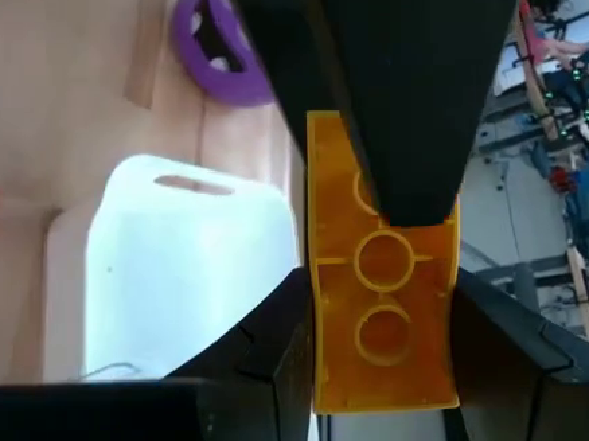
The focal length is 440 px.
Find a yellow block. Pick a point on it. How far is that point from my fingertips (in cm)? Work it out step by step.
Where the fingertips would meet: at (388, 292), depth ≈ 10.9 cm
Yellow block: at (383, 266), depth ≈ 9.0 cm
Forward = object depth - fingertip depth = 9.0 - 10.9 = -1.9 cm
Right of the fingertips ≈ -0.3 cm
Down from the fingertips ≈ -0.8 cm
Straight-line distance = √(forward² + right² + down²) = √((-1.9)² + (-0.3)² + (-0.8)²) = 2.1 cm
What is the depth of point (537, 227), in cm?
484.1
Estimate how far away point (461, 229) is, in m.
3.513
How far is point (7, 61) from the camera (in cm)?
26.2
